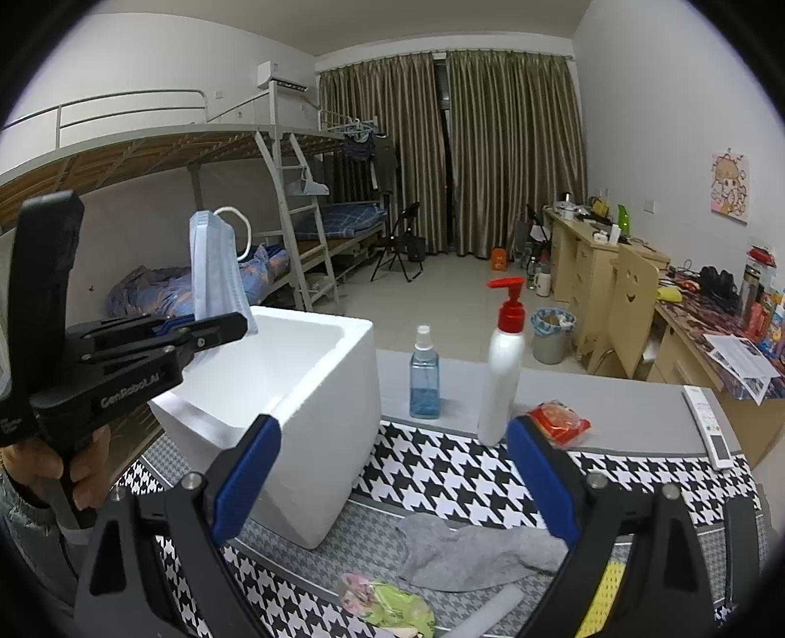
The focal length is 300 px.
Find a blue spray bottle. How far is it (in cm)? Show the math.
Position in the image: (425, 378)
Edge pixels: (409, 372), (439, 372)
Span in the image = 439 − 409 = 30 px
Actual span ≈ 3.6 cm
Distance = focal length × actual span / span in the image = 300 × 3.6 / 30 = 36.0 cm
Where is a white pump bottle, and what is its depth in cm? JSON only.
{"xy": [506, 373], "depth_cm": 28.3}
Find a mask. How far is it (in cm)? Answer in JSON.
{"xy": [214, 265], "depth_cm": 17.2}
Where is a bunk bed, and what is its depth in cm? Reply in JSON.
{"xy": [196, 197], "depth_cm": 197.5}
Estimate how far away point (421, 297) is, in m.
2.625
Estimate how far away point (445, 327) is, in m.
2.131
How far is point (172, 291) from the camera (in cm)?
122.6
